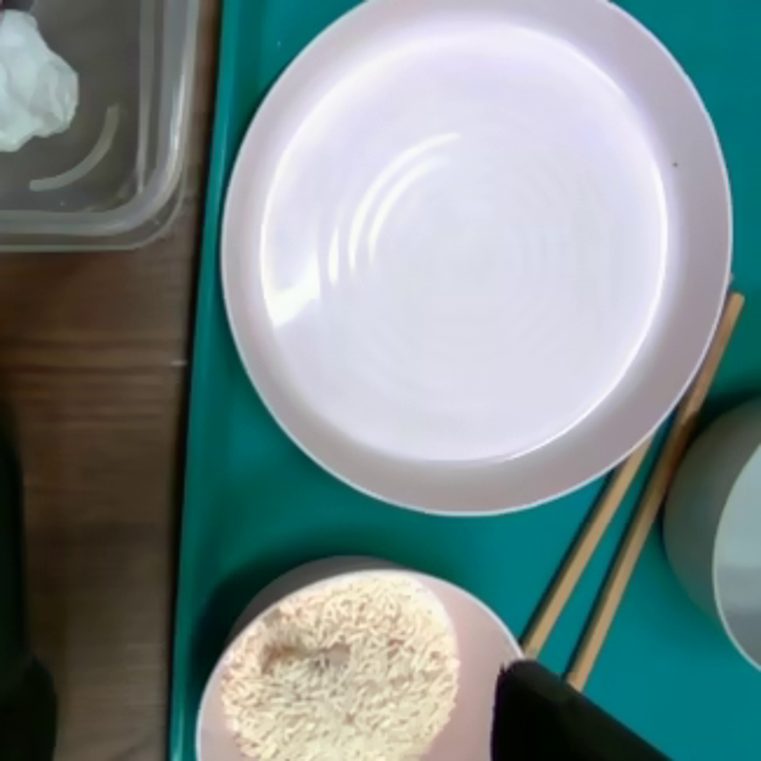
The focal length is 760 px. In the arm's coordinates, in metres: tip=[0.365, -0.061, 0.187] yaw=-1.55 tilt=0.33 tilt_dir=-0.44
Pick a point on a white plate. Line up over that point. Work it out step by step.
White plate: pixel (479, 208)
Where the gripper would land: (199, 434)
Error right in the picture ≈ 0.102 m
Error up in the picture ≈ 0.081 m
Picture right, in the arm's axes = (cos(yaw), sin(yaw)) = (cos(-1.55), sin(-1.55)) = (0.021, -1.000)
Picture up, in the arm's axes = (-sin(yaw), cos(yaw)) = (1.000, 0.021)
Move = error right · picture right + error up · picture up = 0.102 · (0.021, -1.000) + 0.081 · (1.000, 0.021) = (0.083, -0.100) m
Goal = tip + move = (0.365, -0.061) + (0.083, -0.100) = (0.448, -0.161) m
Distance to move = √(0.083² + (-0.100)²) = 0.130 m
Lined up already (within 0.02 m)? 0.130 ≥ 0.02, so no
